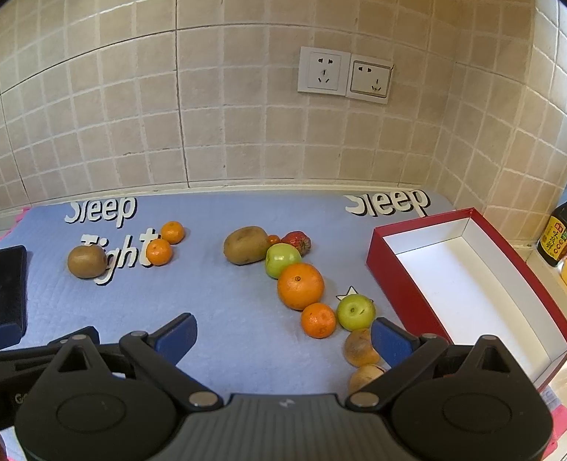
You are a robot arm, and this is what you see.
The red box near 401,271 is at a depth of 0.31m.
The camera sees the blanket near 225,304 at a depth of 0.35m.
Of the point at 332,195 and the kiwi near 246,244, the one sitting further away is the point at 332,195.
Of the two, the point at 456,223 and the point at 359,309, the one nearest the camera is the point at 359,309.
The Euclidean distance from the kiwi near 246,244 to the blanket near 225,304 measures 0.09m.
